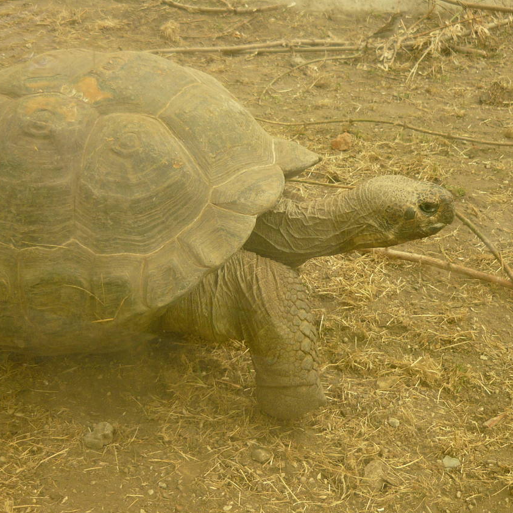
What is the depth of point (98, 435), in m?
1.833
